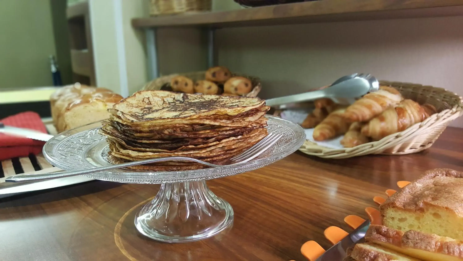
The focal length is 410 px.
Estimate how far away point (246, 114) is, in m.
0.40
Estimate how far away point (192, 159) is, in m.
0.35
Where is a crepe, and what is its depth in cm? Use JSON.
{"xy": [183, 128], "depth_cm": 36.8}
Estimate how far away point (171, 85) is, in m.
0.81
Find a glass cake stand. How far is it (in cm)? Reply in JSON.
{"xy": [177, 187], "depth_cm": 42.4}
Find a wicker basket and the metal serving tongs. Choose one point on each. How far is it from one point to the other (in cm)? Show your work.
Wicker basket: at (197, 77), depth ≈ 88.4 cm
Metal serving tongs: at (332, 92), depth ≈ 63.4 cm
Gap across the image ≈ 23.8 cm
Depth gap = 88.4 - 63.4 = 25.0 cm
Total distance = √(gap across the image² + depth gap²) = √(23.8² + 25.0²) = 34.5 cm
